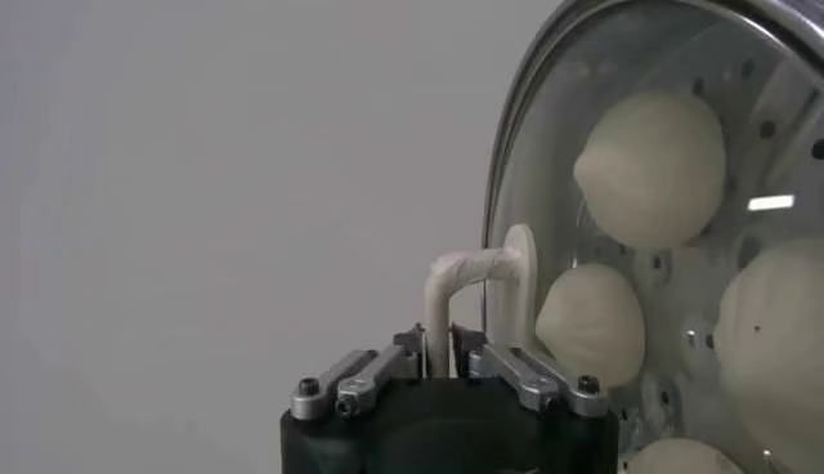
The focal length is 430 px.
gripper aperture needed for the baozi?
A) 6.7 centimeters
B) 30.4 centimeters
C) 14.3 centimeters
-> A) 6.7 centimeters
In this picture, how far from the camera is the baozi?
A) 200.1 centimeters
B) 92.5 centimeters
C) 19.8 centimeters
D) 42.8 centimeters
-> C) 19.8 centimeters
